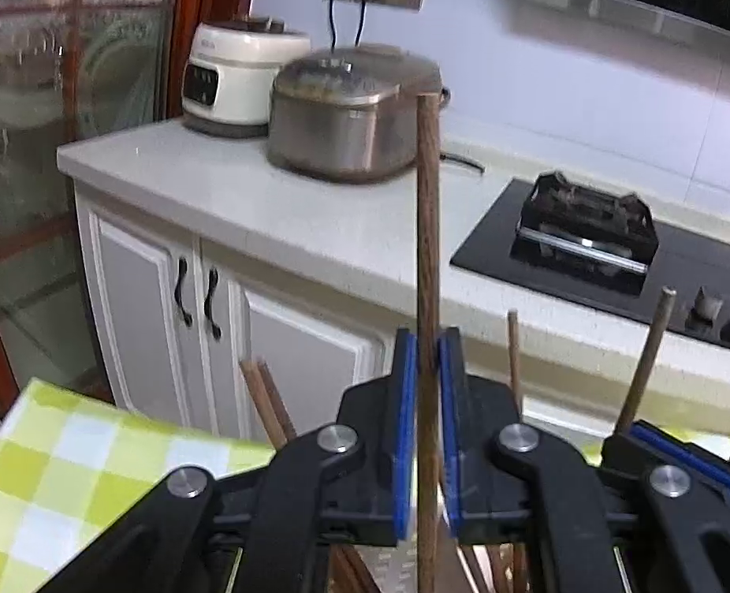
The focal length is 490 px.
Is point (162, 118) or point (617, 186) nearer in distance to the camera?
point (617, 186)

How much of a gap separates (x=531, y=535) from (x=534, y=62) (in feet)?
3.357

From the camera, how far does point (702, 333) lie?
0.490 metres

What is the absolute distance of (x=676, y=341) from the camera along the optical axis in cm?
48.2

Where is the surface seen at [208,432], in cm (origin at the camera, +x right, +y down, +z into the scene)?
(-33.3, 29.2, 96.7)

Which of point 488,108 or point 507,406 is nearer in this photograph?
point 507,406

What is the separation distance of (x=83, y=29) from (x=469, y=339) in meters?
1.046

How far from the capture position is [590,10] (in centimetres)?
72.1

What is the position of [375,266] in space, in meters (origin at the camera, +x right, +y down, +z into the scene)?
(0.012, -0.034, 0.569)

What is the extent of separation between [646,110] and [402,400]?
3.281 feet

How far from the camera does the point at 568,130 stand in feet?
3.015

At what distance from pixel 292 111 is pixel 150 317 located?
46.4 centimetres

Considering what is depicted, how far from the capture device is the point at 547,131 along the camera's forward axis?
0.941m

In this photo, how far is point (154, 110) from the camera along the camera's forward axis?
119.1 centimetres

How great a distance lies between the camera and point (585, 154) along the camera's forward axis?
92.6cm

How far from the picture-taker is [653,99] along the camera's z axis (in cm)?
80.5

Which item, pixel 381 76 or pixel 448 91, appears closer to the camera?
pixel 381 76

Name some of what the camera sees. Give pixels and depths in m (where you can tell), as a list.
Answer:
- red-framed glass door [36,100]
- black hob [588,249]: 0.648 m
- brown wooden chopstick [426,218]
- white counter [304,218]: 0.662 m
